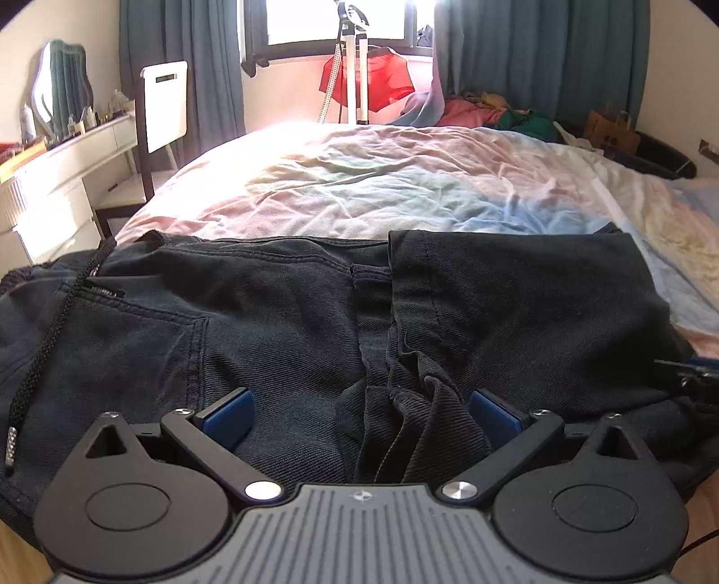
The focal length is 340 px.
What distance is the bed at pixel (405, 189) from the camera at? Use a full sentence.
The depth at the bed at pixel (405, 189) is 0.48 m.
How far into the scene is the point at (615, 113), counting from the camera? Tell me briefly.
The depth at the point at (615, 113) is 1.29 m.
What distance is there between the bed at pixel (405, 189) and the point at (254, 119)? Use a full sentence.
Measured point to point, the bed at pixel (405, 189) and the point at (254, 119) are 1.70 m apart.
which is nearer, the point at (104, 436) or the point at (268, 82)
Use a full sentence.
Of the two, the point at (104, 436) and the point at (268, 82), the one nearest the camera is the point at (104, 436).
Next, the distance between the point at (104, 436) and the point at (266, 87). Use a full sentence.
Between the point at (104, 436) and the point at (266, 87), the distance is 2.07 m.
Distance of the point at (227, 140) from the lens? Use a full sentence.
Along the camera's viewing axis, the point at (227, 140) is 1.69 m out.
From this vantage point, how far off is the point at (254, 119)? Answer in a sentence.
The distance from the camera to the point at (254, 119) comes out to 1.69 m.
